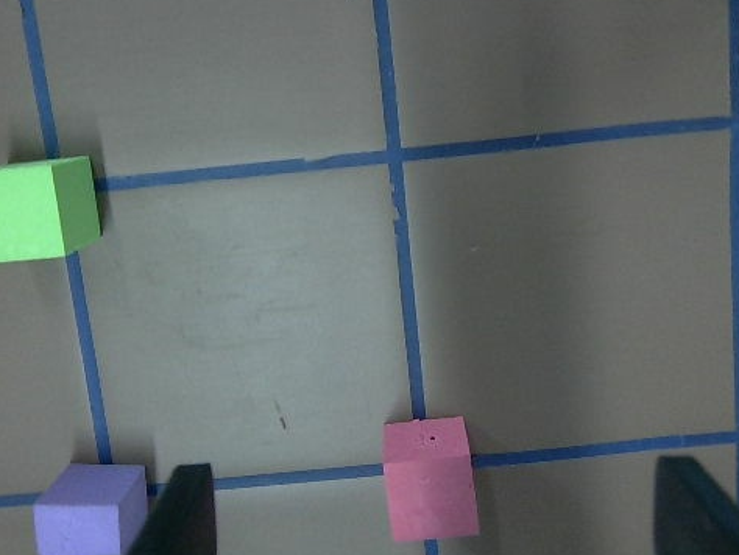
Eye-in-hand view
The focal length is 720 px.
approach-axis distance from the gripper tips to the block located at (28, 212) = 29.9 cm.
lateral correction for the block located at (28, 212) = Left by 23.2 cm.
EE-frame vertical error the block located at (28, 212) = Up by 2.6 cm.
